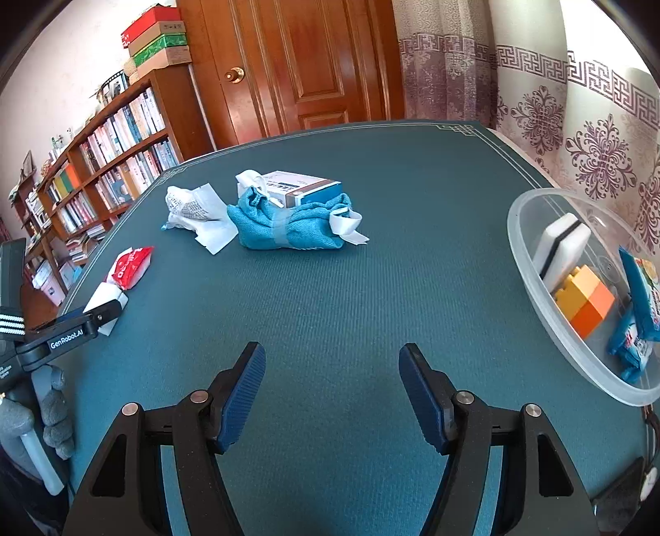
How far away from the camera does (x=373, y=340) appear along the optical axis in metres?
0.155

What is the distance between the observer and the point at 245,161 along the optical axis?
1.331 feet

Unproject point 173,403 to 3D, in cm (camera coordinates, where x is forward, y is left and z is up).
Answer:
(14.1, 11.4, -9.0)

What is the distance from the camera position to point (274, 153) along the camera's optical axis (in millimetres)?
400

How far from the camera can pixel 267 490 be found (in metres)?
0.101

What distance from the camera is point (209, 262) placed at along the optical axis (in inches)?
9.21

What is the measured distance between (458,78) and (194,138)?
3.173 feet

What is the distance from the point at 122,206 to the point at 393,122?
1.349 m

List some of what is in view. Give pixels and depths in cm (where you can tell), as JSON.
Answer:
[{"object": "clear plastic bowl", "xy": [520, 248]}, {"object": "crumpled white bag", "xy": [194, 208], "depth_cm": 22.9}, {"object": "small box", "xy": [305, 186], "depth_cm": 23.9}]

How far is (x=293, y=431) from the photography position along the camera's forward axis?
124 millimetres

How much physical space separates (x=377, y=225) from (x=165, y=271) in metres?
0.230

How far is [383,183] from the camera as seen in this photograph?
0.275m

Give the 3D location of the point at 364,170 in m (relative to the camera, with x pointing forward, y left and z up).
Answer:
(0.301, -0.042, 0.138)

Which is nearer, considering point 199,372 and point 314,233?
point 199,372

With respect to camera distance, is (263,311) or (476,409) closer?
(476,409)

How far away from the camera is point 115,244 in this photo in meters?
0.327

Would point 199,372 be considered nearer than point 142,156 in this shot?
Yes

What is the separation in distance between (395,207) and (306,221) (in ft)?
0.329
